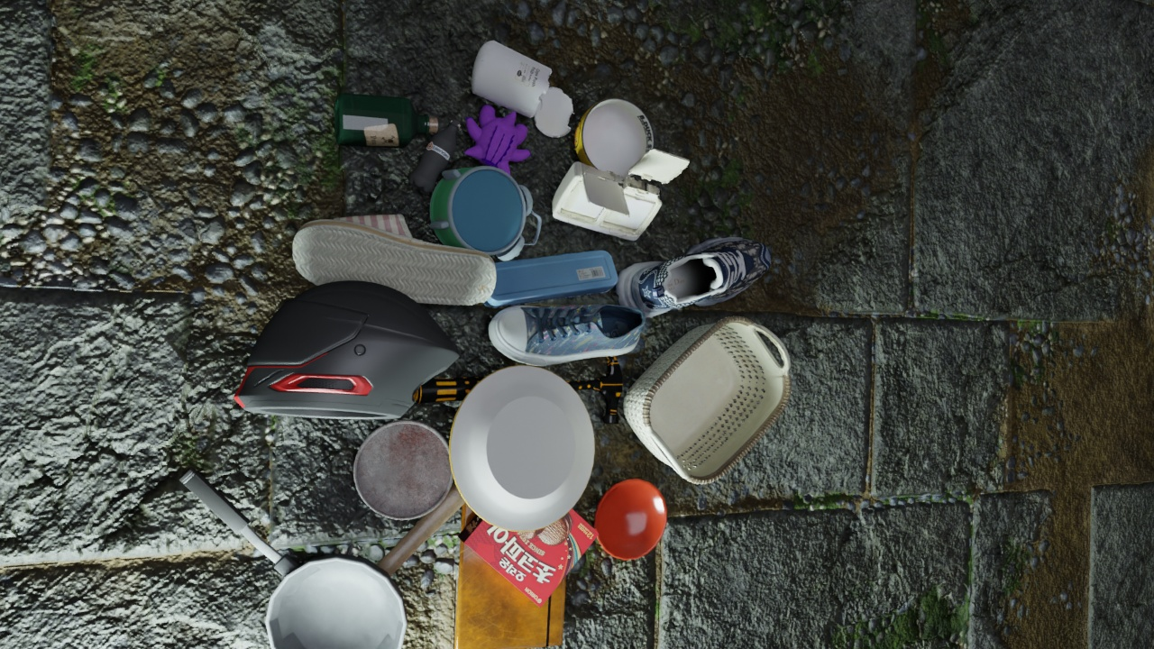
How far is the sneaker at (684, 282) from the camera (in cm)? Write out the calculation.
Edges: (618, 301), (770, 253)
Physical span across the view ~ 24.1 cm
Span in the image = sqrt((770 - 618)**2 + (301 - 253)**2) = 159 px
Focal length ~ 830 px
Distance = focal length * physical span / span in the image = 830 * 24.1 / 159 = 125.8 cm
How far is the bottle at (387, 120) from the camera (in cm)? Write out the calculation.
Edges: (335, 119), (439, 123)
Physical span across the view ~ 13.9 cm
Span in the image = sqrt((439 - 335)**2 + (123 - 119)**2) = 104 px
Distance = focal length * physical span / span in the image = 830 * 13.9 / 104 = 110.9 cm
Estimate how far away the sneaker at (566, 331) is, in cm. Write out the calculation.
Edges: (487, 333), (643, 331)
Physical span across the view ~ 22.3 cm
Span in the image = sqrt((643 - 487)**2 + (333 - 331)**2) = 156 px
Distance = focal length * physical span / span in the image = 830 * 22.3 / 156 = 118.6 cm
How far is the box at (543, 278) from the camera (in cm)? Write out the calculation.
Edges: (494, 286), (616, 271)
Physical span across the view ~ 18.0 cm
Span in the image = sqrt((616 - 494)**2 + (286 - 271)**2) = 123 px
Distance = focal length * physical span / span in the image = 830 * 18.0 / 123 = 121.5 cm
